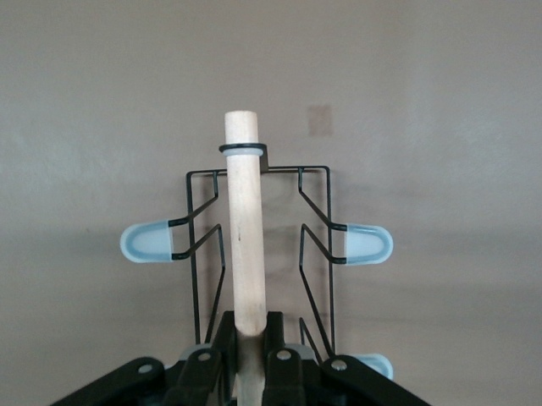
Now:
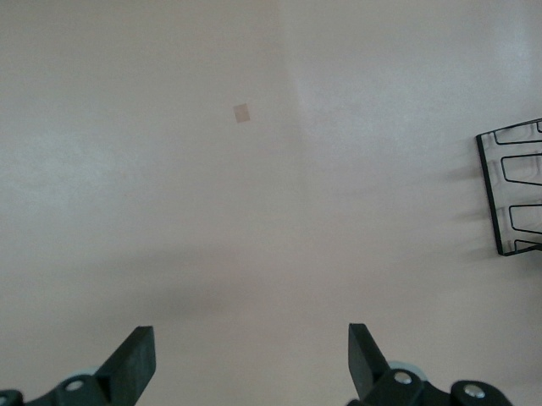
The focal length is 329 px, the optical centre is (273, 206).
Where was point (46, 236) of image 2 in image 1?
out of view
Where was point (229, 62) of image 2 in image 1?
[312, 27]
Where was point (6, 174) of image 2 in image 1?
out of view
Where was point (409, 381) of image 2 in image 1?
on the gripper
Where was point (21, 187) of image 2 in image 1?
out of view
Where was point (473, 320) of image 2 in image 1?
out of view
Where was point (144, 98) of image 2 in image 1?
[152, 66]
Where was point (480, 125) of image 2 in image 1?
out of view
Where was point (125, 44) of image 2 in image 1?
out of view
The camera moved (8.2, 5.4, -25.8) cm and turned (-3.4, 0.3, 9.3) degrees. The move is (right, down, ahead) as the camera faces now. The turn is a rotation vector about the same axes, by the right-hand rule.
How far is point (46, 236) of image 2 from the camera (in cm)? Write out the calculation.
In image 1: out of view, so can't triangulate
Estimated depth ≈ 58.5 cm
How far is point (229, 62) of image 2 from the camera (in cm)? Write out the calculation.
In image 1: (312, 27)
Lens distortion: small
With the camera's turn undone = (312, 27) rotated by (3.4, -0.3, -9.3) degrees = (280, -3)
Parallax in y = -3 − 62 = -65 px
Pixels from centre = -3 − 206 = -209 px
Depth = (focal length × move down − pixels from centre × move ahead) ÷ parallax = (329 × 5.4 − (-209) × (-25.8)) ÷ (-65) = (1776.6 − 5392.2) ÷ (-65) = -3615.6 ÷ (-65) = 55.6 cm
